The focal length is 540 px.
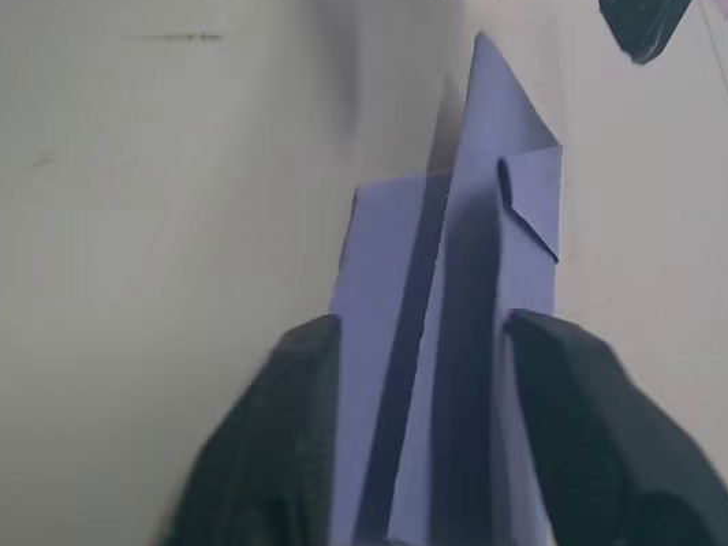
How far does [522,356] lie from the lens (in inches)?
3.66

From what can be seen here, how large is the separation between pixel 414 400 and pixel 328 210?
0.164 ft

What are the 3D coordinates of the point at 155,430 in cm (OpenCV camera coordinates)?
(-3.2, 2.4, 8.3)

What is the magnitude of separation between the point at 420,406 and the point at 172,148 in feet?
0.228

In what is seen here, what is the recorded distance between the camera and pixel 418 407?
3.80 inches

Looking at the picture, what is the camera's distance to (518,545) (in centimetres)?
9.3

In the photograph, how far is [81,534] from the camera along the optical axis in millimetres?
73

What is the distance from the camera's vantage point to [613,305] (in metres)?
0.180

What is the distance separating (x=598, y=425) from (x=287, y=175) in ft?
0.275

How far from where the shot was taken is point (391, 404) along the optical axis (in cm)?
10.2

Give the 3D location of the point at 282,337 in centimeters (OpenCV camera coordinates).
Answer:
(-1.4, 1.1, 9.5)

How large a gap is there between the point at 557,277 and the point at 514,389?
76 mm

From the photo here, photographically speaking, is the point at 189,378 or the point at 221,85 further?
the point at 221,85

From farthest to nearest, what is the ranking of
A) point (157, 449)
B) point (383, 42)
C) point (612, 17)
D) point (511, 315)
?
point (383, 42) → point (612, 17) → point (511, 315) → point (157, 449)

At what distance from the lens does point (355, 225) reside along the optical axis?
12.7 cm

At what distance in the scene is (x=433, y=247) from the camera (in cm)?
11.7

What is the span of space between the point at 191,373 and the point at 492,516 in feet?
0.192

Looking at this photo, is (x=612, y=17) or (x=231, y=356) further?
(x=612, y=17)

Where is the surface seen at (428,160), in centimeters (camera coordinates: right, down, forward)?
(1.9, -3.3, 15.6)

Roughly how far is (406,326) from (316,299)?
0.020 meters

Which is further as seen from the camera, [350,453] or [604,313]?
[604,313]

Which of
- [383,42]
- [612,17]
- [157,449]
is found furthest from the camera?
[383,42]

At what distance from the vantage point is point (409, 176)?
0.147 meters
